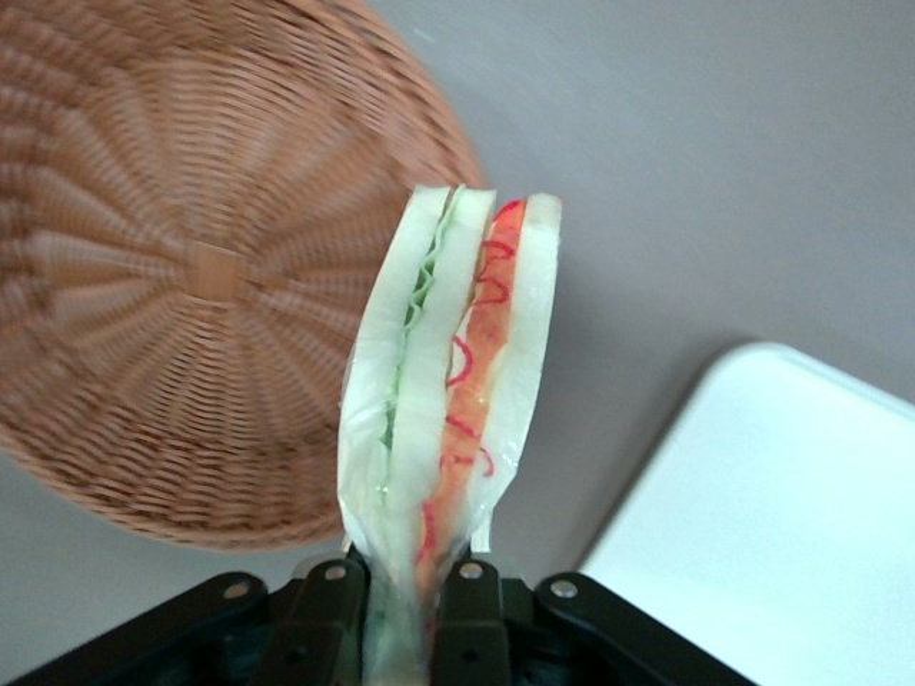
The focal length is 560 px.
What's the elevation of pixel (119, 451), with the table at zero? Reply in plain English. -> It's 30 mm up.
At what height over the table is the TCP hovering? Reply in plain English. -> The drop is 162 mm.
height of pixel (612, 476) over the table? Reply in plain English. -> Its height is 0 mm.
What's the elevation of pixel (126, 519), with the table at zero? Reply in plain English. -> Its height is 55 mm.
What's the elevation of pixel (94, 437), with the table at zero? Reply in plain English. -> It's 31 mm up.
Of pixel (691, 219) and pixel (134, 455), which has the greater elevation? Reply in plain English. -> It's pixel (134, 455).
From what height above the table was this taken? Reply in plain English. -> It's 301 mm up.
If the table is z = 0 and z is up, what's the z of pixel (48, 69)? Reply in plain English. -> Its height is 28 mm.
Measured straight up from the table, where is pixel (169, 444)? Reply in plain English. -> Its height is 16 mm.
